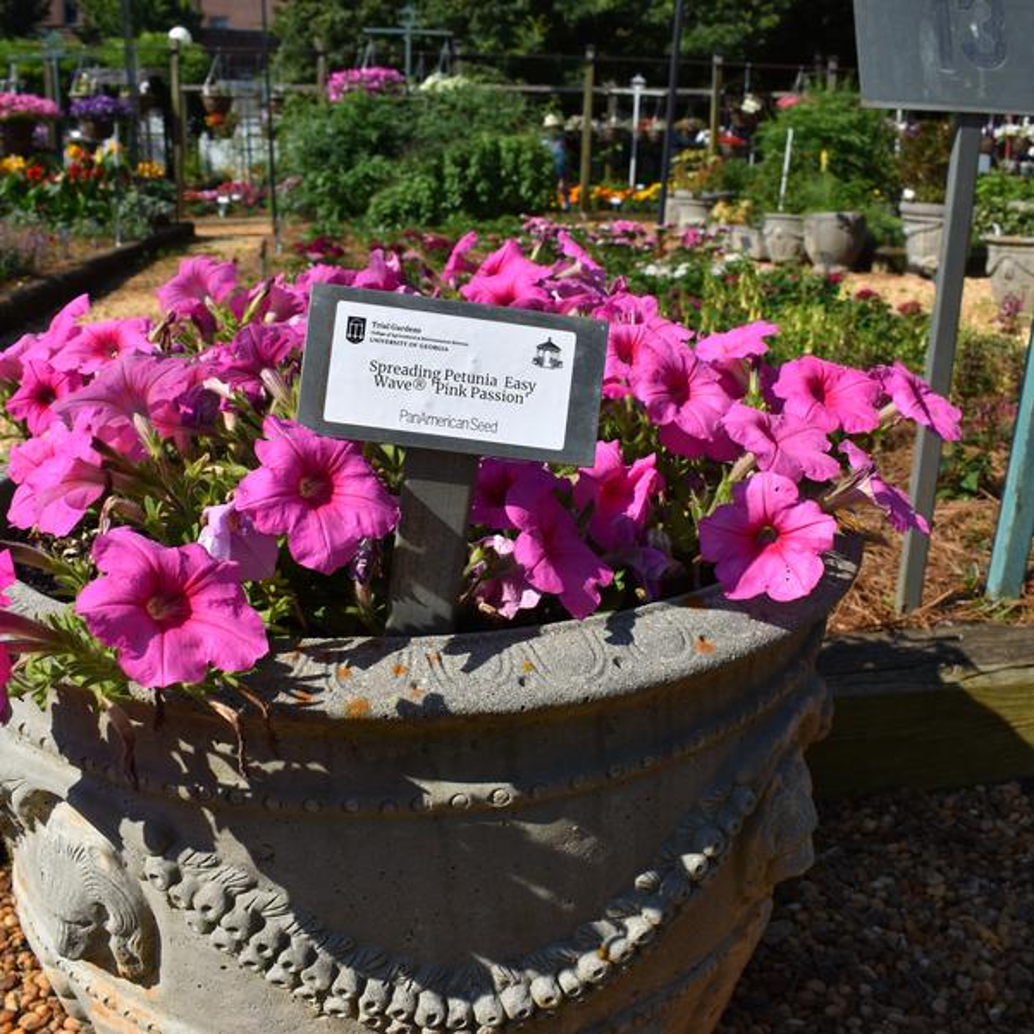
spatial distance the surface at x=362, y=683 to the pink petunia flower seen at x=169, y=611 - 8.4 centimetres
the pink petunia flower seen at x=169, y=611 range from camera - 75.0 centimetres
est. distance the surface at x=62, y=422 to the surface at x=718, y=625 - 31.3 centimetres
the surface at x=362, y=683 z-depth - 77.3 centimetres
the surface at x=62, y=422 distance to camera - 86.4 centimetres
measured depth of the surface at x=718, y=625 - 83.1 centimetres
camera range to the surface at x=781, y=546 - 83.3 centimetres
